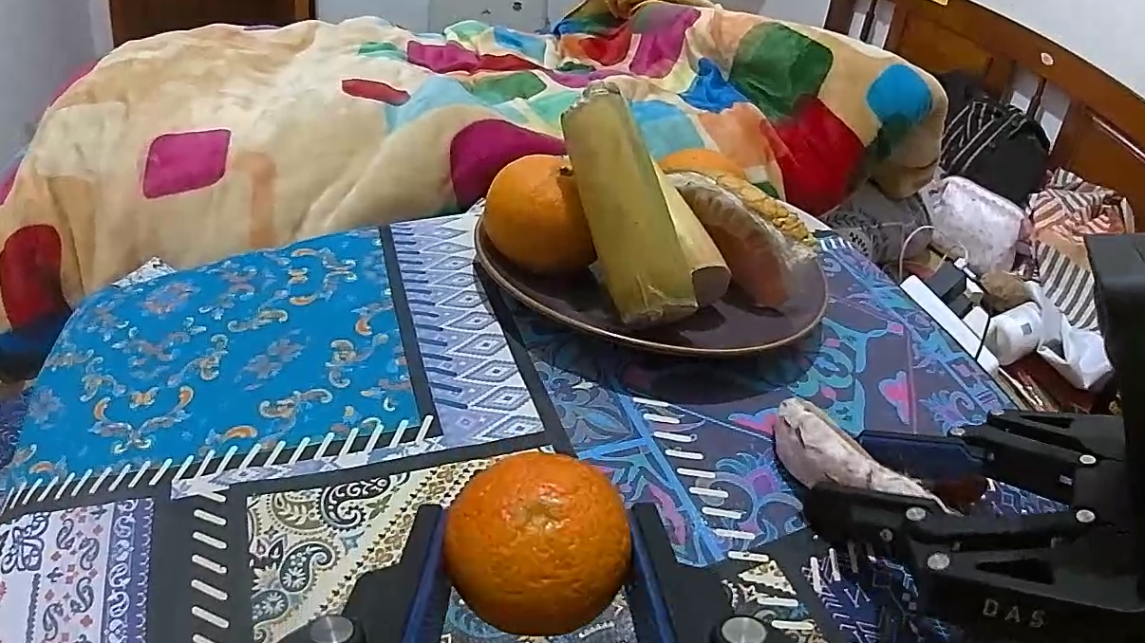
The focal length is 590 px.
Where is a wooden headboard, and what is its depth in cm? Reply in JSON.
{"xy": [926, 29], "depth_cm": 109.6}
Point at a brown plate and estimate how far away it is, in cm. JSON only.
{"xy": [730, 329], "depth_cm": 27.9}
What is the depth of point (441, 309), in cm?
28.4
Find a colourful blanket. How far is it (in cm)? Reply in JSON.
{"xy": [203, 144], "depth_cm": 47.7}
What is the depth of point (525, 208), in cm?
27.1
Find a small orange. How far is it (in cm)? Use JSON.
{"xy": [535, 534], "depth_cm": 10.0}
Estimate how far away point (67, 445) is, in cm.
19.8
